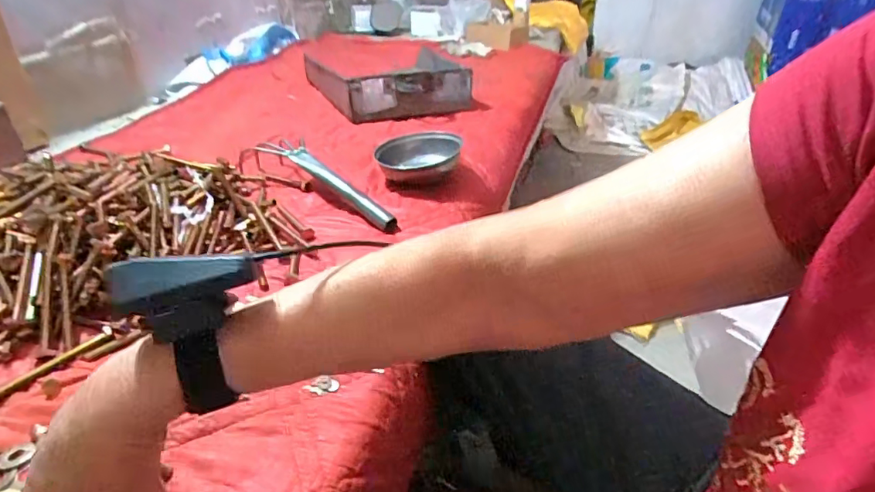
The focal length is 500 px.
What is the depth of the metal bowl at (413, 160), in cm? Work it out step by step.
Endpoints: (373, 156), (462, 147)
Physical size ≈ 14.0 cm
Size in the image = √((462 - 373)² + (156 - 147)²) = 89 px
Depth = focal length × physical size / size in the image = 500 × 14.0 / 89 = 78.7 cm
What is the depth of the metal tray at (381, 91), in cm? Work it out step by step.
Endpoints: (309, 81), (472, 72)
Physical size ≈ 36.6 cm
Size in the image = √((472 - 309)² + (81 - 72)²) = 163 px
Depth = focal length × physical size / size in the image = 500 × 36.6 / 163 = 112.3 cm
